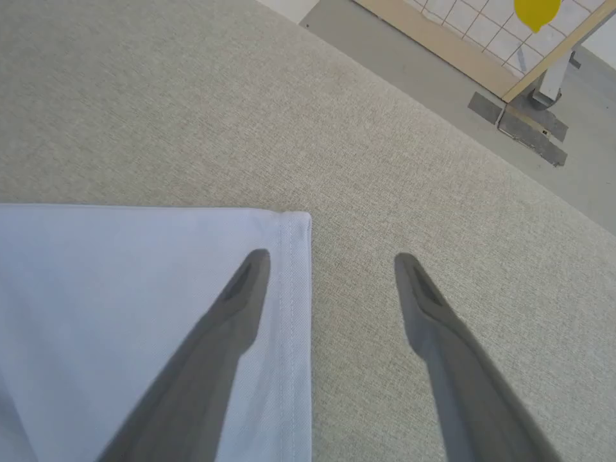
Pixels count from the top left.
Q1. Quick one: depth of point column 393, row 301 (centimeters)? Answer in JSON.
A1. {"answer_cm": 19.1}

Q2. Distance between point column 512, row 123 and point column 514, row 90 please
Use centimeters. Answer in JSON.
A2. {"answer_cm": 6.7}

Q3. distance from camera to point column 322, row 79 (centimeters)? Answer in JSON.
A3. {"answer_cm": 22.5}

